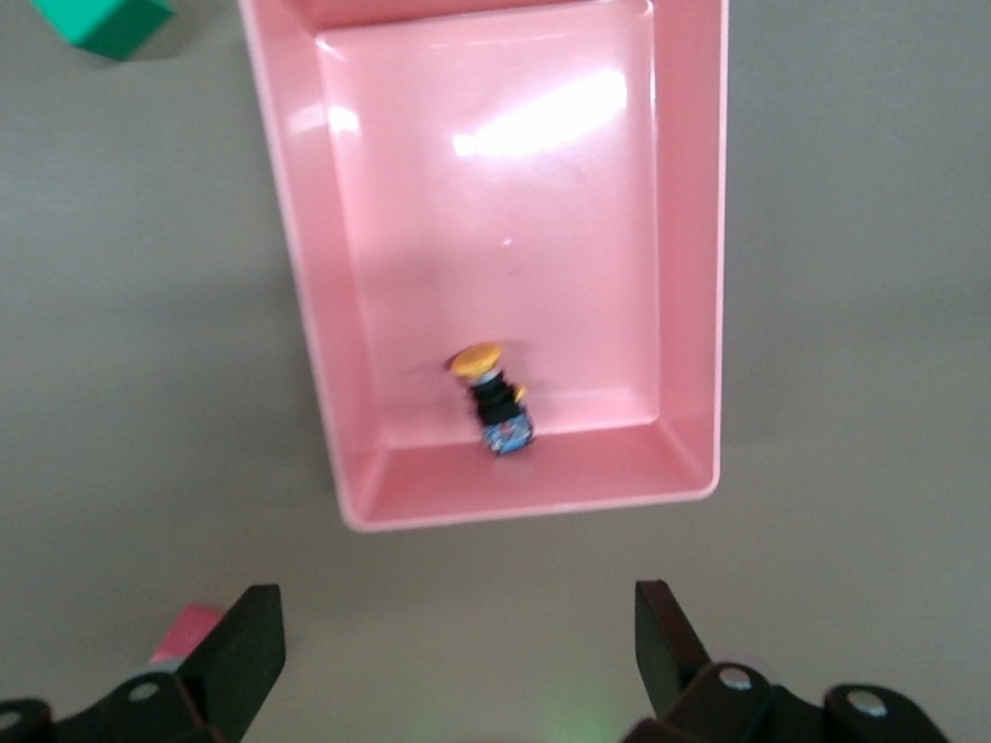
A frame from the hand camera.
Fingertips to the tray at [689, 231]: how far?
=> 28.5 centimetres
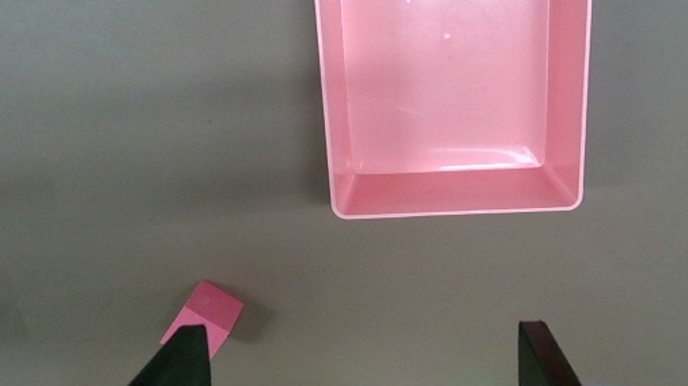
Fingertips to the pink tray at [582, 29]: how far?
=> 38.6 centimetres
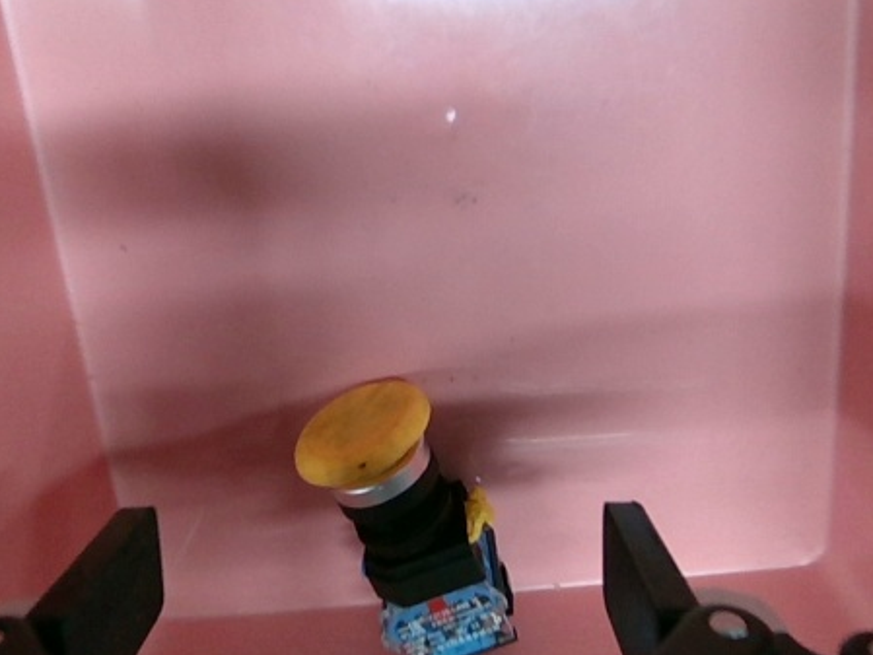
Fingertips to the orange-capped black push-button at [389, 527]: how far?
=> 3.8 centimetres
